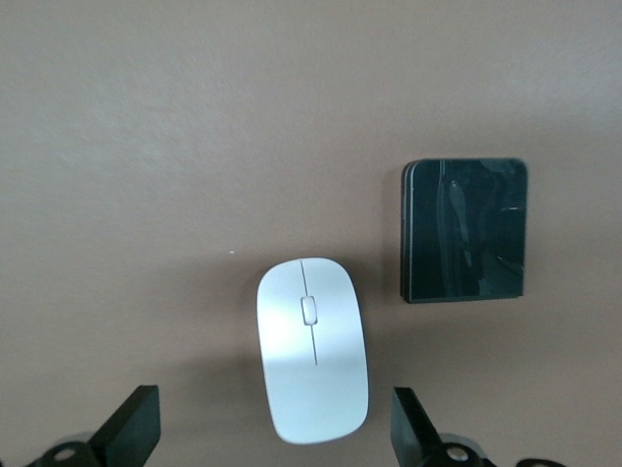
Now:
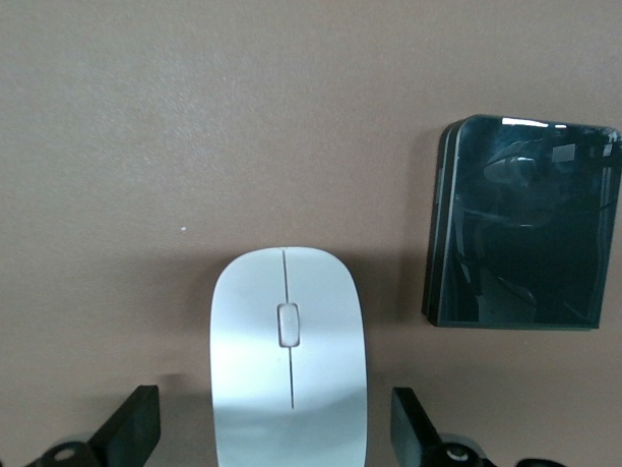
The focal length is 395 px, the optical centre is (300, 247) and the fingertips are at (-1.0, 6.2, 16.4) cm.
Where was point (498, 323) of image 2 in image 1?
[452, 297]
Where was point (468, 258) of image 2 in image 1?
[427, 257]
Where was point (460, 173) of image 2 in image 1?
[415, 199]
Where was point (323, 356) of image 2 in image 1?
[334, 329]
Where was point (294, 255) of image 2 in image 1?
[309, 264]
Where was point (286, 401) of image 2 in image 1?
[311, 359]
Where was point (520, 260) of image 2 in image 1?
[463, 255]
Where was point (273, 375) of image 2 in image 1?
[302, 342]
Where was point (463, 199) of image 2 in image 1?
[419, 217]
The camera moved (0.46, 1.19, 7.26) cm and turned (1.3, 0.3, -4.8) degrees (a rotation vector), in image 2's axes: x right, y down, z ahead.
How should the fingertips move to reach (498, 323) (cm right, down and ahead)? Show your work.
In image 1: (452, 297)
Lens distortion: small
With the camera's turn undone = (452, 297) rotated by (-1.3, -0.3, 4.8) degrees = (445, 319)
Shift in x = 445 - 498 = -53 px
Pixels from centre = 445 - 300 = 145 px
Depth = (focal length * move right - pixels from centre * move ahead) / shift = (395 * 0.46 - 145 * 7.26) / (-53) = (181.7 - 1052.7) / (-53) = -871 / (-53) = 16.4 cm
Right of the camera = (x - centre x) * depth / focal length = (498 - 300) * 16.4 / 395 = 8.2 cm
Down from the camera = (y - centre y) * depth / focal length = (323 - 247) * 16.4 / 395 = 3.2 cm
From the fingertips = (right, down, depth) - fingertips = (8.2, 3.2, 16.4) - (-1.0, 6.2, 16.4) = (9.2, -3.0, 0.0) cm
Would the fingertips close on that exact spot? no
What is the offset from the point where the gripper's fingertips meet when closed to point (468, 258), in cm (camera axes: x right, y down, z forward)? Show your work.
In image 1: (427, 257)
Lens distortion: small
With the camera's turn undone = (427, 257) rotated by (-1.3, -0.3, 4.8) degrees = (423, 276)
Shift in x = 423 - 468 = -45 px
Pixels from centre = 423 - 300 = 123 px
Depth = (focal length * move right - pixels from centre * move ahead) / shift = (395 * 0.46 - 123 * 7.26) / (-45) = (181.7 - 892.98) / (-45) = -711.28 / (-45) = 15.8 cm
Right of the camera = (x - centre x) * depth / focal length = (468 - 300) * 15.8 / 395 = 6.7 cm
Down from the camera = (y - centre y) * depth / focal length = (258 - 247) * 15.8 / 395 = 0.4 cm
From the fingertips = (right, down, depth) - fingertips = (6.7, 0.4, 15.8) - (-1.0, 6.2, 16.4) = (7.7, -5.8, -0.6) cm
Would the fingertips close on that exact spot? no
